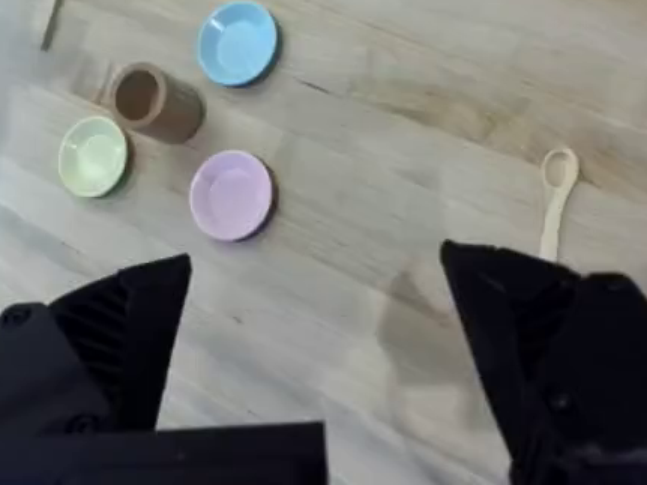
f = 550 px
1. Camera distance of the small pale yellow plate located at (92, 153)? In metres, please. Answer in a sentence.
The distance between the lens and the small pale yellow plate located at (92, 153) is 0.537 metres.
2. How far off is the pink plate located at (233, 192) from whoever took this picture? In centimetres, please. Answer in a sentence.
Looking through the camera, the pink plate located at (233, 192) is about 48.0 centimetres away.
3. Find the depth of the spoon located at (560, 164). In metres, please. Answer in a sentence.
The camera is separated from the spoon located at (560, 164) by 0.401 metres.
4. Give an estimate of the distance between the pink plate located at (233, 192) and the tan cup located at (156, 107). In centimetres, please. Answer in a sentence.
The 3D distance between the pink plate located at (233, 192) and the tan cup located at (156, 107) comes to 9.6 centimetres.
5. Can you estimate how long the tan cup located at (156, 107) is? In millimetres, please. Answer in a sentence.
The longest measurement of the tan cup located at (156, 107) is around 79 millimetres.
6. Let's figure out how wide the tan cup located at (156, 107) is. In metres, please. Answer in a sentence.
The tan cup located at (156, 107) measures 0.054 metres across.
